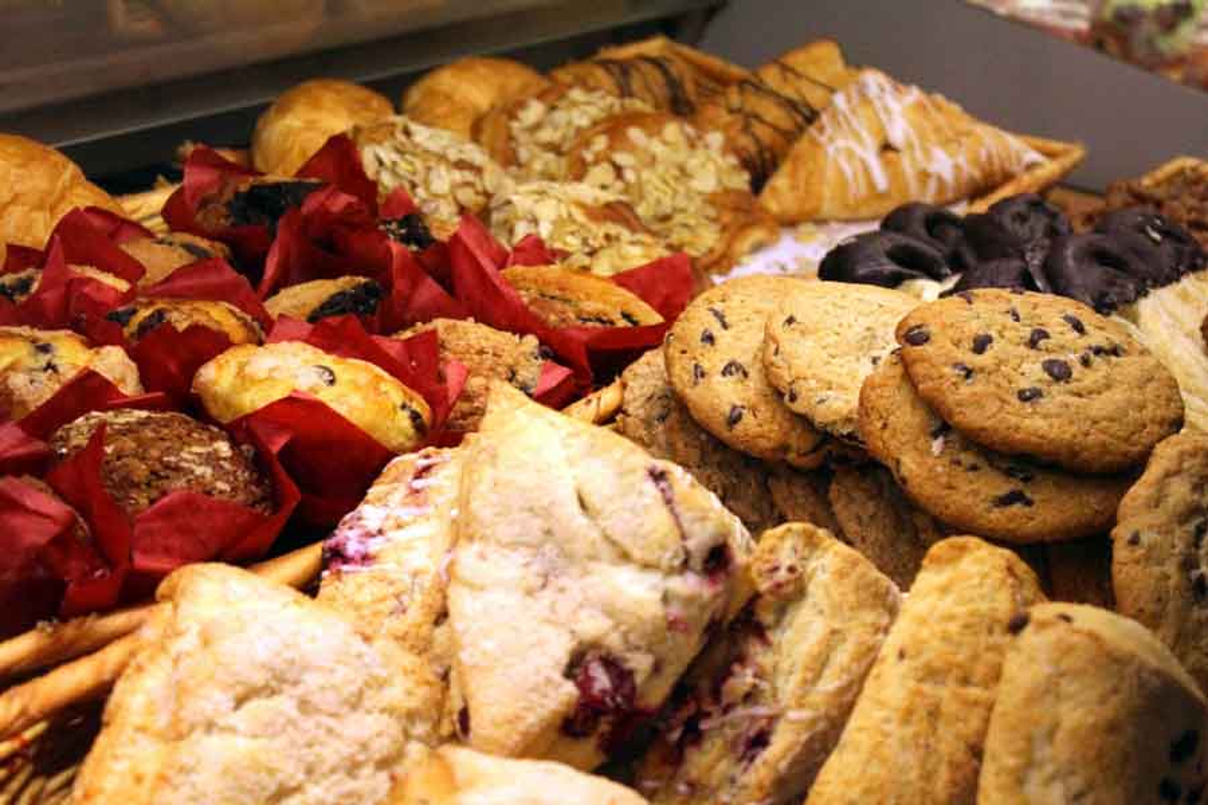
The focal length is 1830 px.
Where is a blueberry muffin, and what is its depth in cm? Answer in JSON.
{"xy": [314, 379], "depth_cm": 66.9}
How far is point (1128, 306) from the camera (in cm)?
76.1
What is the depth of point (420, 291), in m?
0.793
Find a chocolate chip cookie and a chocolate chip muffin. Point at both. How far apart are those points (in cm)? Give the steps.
Chocolate chip cookie: at (1039, 377), depth ≈ 60.7 cm
Chocolate chip muffin: at (167, 459), depth ≈ 64.1 cm
Offset across the image ≈ 29.9 cm
Depth offset = 64.1 - 60.7 = 3.4 cm
Distance = sqrt(offset across the image^2 + depth offset^2) = sqrt(29.9^2 + 3.4^2) = 30.1 cm
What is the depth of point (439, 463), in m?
0.624
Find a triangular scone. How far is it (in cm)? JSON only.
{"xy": [580, 582], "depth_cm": 53.9}
